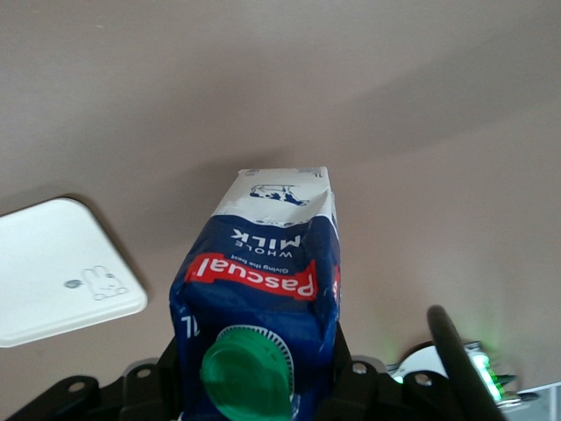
Estimate the camera's range to point (x=192, y=324).

11.4 centimeters

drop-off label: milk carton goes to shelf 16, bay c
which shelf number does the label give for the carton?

shelf 16

What's the depth to the milk at pixel (x=263, y=273)?

12.9 centimeters

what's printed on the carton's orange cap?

the cap is green, not orange

What's the range from the camera to point (x=259, y=252)?

14.4 centimeters

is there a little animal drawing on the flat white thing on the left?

yes, there's a small bunny-like drawing on it.

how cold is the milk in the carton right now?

i can't tell how cold it is from a photo.

